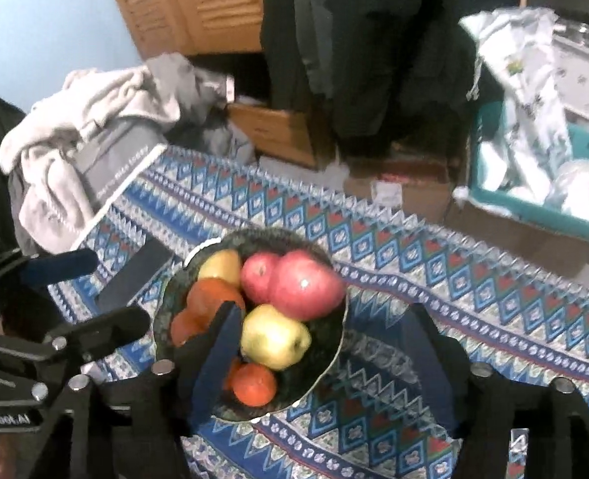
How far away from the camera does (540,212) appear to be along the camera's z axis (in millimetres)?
377

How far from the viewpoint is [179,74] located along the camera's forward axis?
74.9 cm

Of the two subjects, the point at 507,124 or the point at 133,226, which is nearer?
the point at 507,124

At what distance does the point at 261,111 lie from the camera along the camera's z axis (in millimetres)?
896

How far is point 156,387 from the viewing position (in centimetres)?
7.3

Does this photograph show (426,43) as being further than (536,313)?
Yes

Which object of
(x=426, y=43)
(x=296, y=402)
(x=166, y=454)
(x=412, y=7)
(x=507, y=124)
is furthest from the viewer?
(x=426, y=43)

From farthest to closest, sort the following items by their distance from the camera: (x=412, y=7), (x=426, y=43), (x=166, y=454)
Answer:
(x=426, y=43) > (x=412, y=7) > (x=166, y=454)

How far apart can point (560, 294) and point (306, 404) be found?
1.081ft

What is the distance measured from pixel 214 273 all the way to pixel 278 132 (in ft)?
2.212

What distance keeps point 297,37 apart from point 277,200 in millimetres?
347

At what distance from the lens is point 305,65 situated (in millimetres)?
563

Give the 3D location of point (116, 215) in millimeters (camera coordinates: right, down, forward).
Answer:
(-355, -45, 534)

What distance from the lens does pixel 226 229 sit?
0.474 m

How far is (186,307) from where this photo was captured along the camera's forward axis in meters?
0.377

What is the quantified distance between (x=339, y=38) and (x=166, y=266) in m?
0.474

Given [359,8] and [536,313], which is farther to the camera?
[359,8]

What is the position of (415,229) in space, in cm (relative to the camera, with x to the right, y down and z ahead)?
(15.3, -1.2, 36.5)

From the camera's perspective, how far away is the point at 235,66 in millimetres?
949

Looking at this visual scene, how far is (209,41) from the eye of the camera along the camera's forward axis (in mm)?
745

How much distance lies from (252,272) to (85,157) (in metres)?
0.465

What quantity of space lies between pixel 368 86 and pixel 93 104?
568 mm

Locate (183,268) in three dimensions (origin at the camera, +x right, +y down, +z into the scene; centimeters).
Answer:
(-15.2, 4.0, 39.6)
